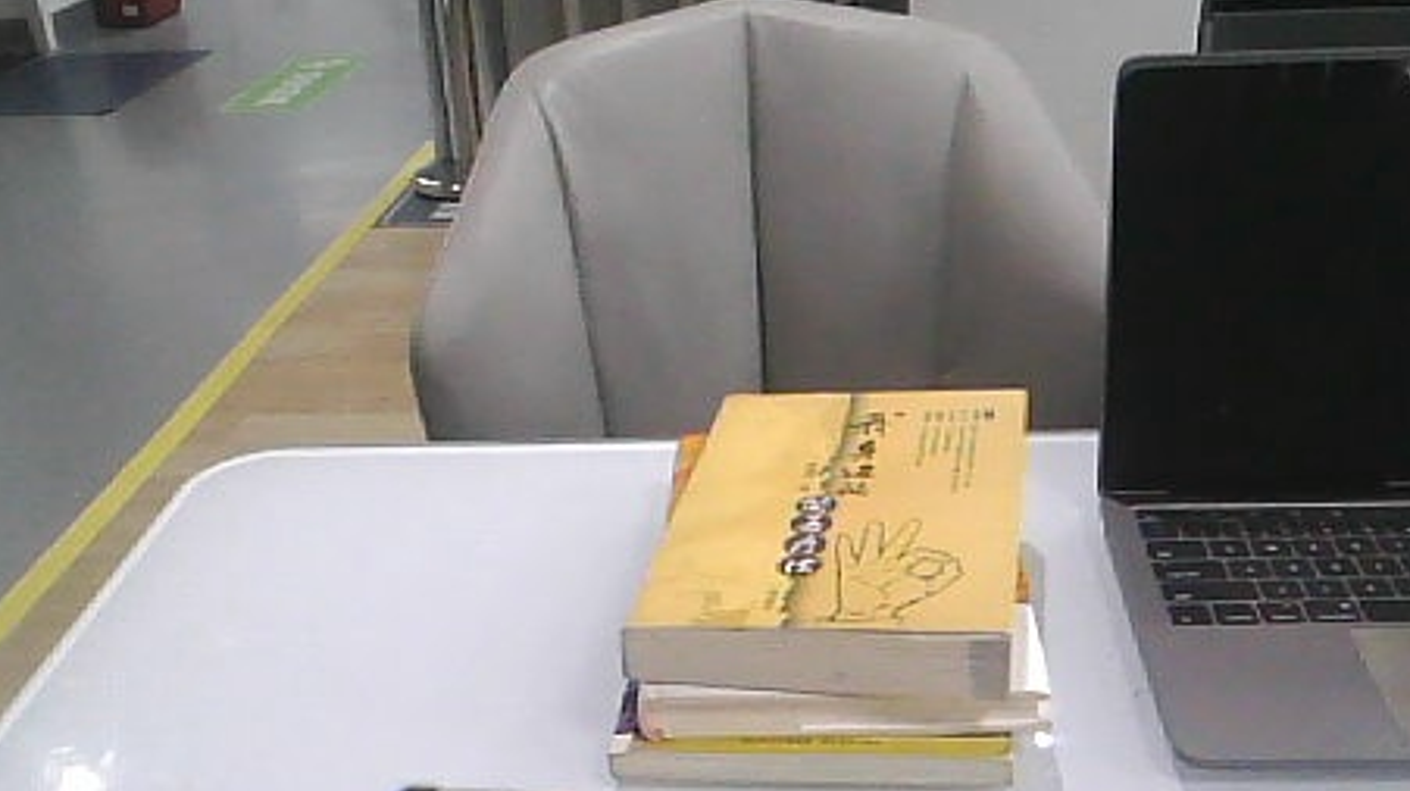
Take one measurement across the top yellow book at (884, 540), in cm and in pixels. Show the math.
True size ≈ 14.4 cm
Endpoints: (668, 531), (1018, 546)
Size in the image = √((1018 − 668)² + (546 − 531)²) = 350 px
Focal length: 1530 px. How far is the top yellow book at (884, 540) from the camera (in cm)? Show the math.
Distance = focal length × true size / size in the image = 1530 × 14.4 / 350 = 62.9 cm
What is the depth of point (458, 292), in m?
0.99
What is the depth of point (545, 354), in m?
1.05
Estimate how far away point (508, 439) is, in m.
1.03
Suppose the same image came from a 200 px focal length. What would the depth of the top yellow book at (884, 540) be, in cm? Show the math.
Distance = focal length × true size / size in the image = 200 × 14.4 / 350 = 8.2 cm
